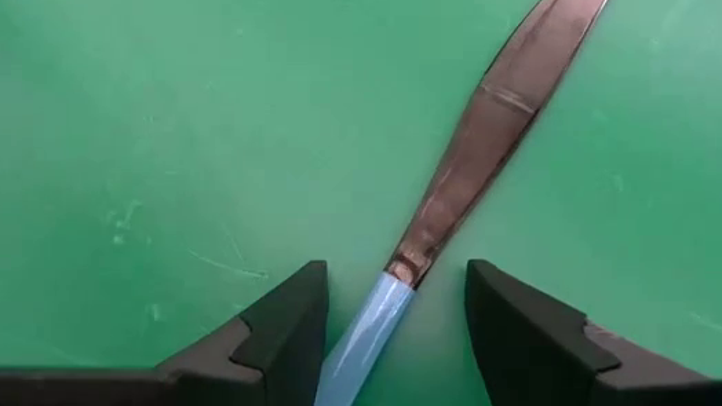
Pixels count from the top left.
Distance, the surface at column 222, row 311 to the blue-handled knife @ column 465, row 156, in centimetres? Digits only.
6.5
So how far away from us is the surface at column 222, row 311 in this picture, in centimetres? Digits only.
9.6
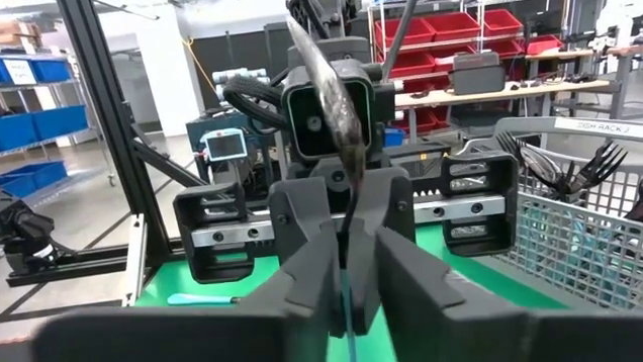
Distance, the surface at column 380, row 15 to the surface at column 110, row 14, in centimetres? Digits only.
376.7
So how far away from us is the surface at column 501, row 80 in this picture, in centimetres? Digits only.
275.8
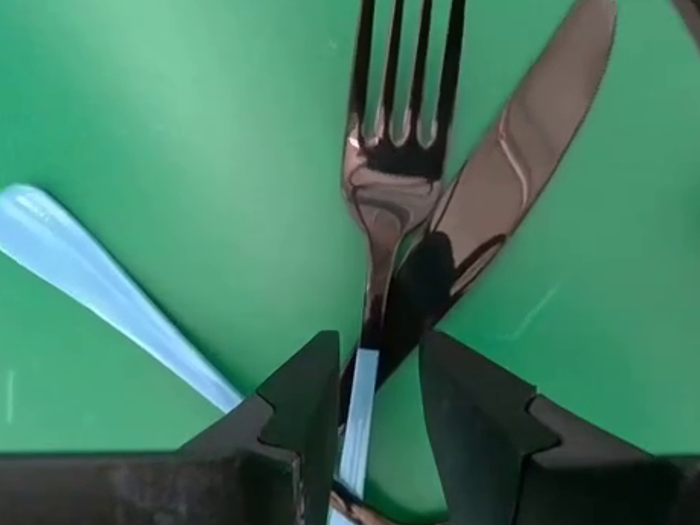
Distance, the metal knife @ column 505, row 160 to the light blue plastic handle @ column 359, row 414, in centimetres? Digits only.
6.9
So how far away from us is the surface at column 645, row 244 in this picture, in centimetres? Digits only.
11.8
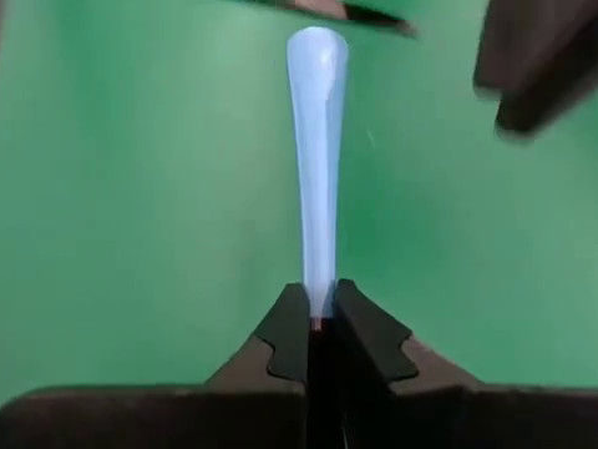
Distance, the surface at column 74, row 255 to the surface at column 562, row 410, in centimetres? Digits only.
20.2
So how far away from us is the surface at column 102, row 182 in this picture, in centimetres? Digits only.
20.6
